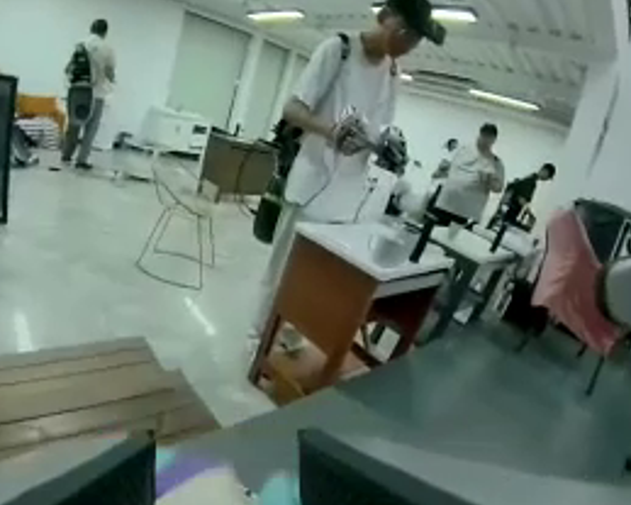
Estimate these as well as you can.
In terms of distance to the camera, between the point at 534,13 and the point at 305,281 the larger belongs to the point at 534,13.
From where the picture was taken, the point at 110,174 is about four hundred seven centimetres away.
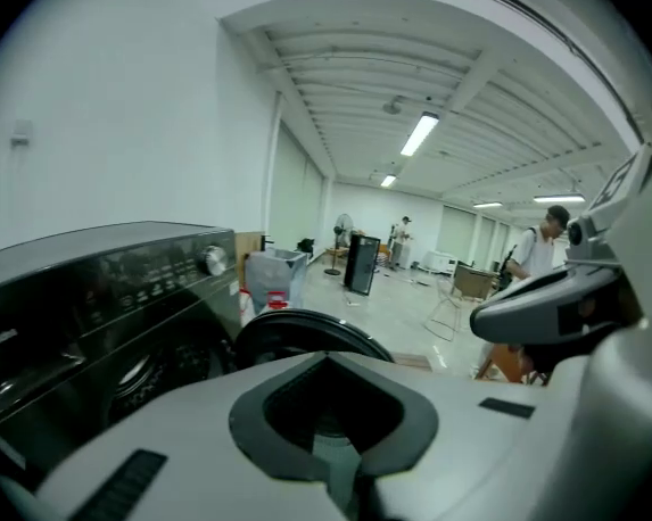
In terms of distance to the camera, between the point at 296,107 and the point at 371,273 the larger belongs to the point at 371,273.
From where the picture was taken, the point at 187,246 is about twenty-eight centimetres away.
